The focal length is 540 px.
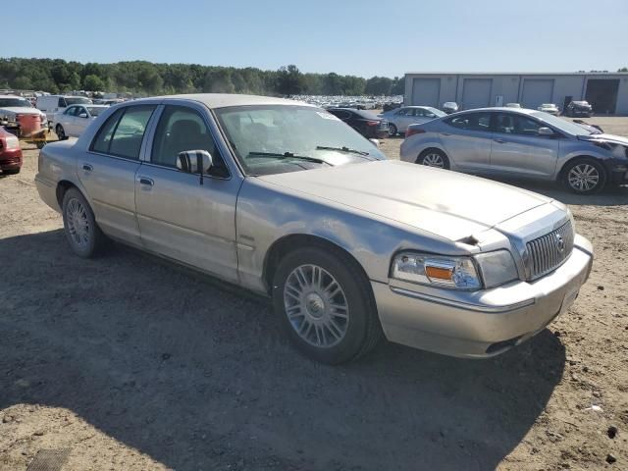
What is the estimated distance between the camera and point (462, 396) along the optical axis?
3.23 m

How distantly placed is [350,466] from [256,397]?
780mm

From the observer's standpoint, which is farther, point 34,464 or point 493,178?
point 493,178

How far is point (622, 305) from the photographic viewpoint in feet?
15.0

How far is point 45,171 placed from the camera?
5.85 meters

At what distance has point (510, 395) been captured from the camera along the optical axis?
3.21m

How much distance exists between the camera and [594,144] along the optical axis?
940 centimetres

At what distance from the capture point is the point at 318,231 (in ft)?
11.0

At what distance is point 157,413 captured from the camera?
3.04 metres

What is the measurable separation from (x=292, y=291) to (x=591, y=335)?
228 centimetres

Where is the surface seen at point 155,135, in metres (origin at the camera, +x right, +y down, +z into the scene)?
(-1.35, -0.85, 4.59)

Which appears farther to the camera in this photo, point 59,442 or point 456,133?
point 456,133

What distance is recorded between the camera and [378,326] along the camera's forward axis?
10.8ft

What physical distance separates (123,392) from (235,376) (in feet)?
2.21

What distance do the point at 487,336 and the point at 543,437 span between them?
24.0 inches

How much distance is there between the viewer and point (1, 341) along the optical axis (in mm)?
3830

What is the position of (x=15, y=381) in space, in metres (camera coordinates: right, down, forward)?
(-1.85, 0.90, 3.34)

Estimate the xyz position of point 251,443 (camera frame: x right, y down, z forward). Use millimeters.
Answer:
(-324, 1079, 2799)

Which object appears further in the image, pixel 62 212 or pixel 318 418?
pixel 62 212

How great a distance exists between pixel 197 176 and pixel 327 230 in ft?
4.28

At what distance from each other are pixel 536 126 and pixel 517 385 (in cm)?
766

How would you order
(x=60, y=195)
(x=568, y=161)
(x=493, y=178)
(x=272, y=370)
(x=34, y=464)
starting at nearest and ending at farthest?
1. (x=34, y=464)
2. (x=272, y=370)
3. (x=60, y=195)
4. (x=568, y=161)
5. (x=493, y=178)

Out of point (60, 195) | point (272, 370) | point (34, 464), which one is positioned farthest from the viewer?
point (60, 195)
